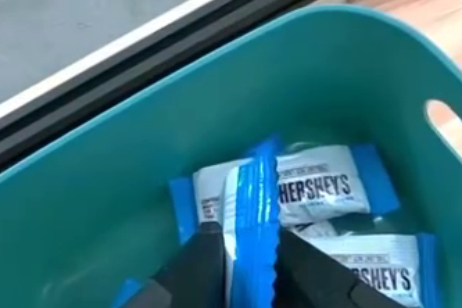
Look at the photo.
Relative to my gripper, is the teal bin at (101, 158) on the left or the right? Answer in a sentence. In the photo, the teal bin at (101, 158) is found to the left of the gripper.
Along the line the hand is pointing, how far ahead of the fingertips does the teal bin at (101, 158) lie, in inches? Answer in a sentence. Along where the gripper points, the separation between its tips and the teal bin at (101, 158) is 2.4 in.
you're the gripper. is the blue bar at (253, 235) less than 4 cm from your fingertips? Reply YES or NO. YES
